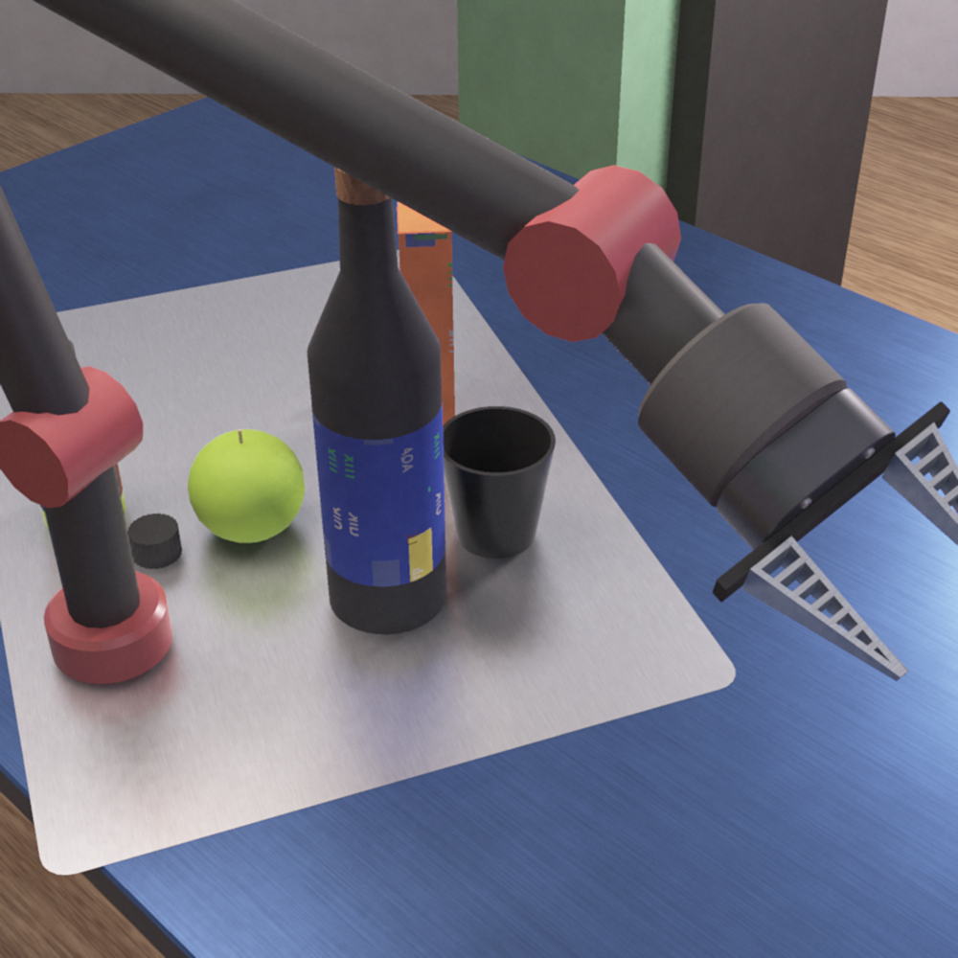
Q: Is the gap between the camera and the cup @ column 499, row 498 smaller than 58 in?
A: yes
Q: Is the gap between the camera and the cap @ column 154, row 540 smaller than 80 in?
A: yes
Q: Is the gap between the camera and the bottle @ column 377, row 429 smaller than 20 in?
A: no
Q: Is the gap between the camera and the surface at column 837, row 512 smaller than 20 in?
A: no
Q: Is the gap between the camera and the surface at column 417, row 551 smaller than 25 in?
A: no
